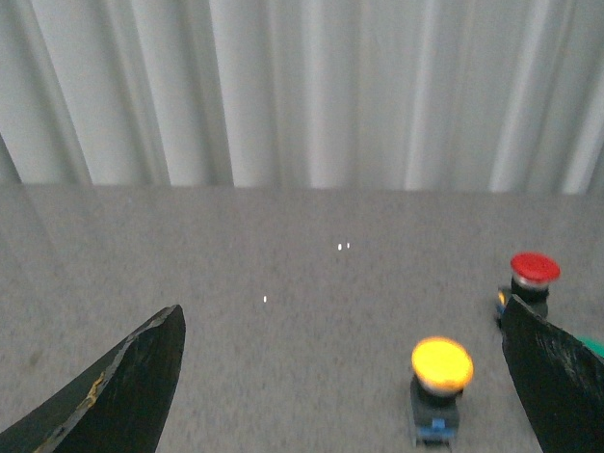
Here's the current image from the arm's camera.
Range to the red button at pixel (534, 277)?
~12.5 inches
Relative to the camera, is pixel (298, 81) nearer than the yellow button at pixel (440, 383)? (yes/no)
No
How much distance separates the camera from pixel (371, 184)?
~26.9 inches
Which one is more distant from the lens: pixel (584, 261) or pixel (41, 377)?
Pixel (584, 261)
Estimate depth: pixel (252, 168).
~27.0 inches
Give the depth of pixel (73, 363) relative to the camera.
~14.1 inches
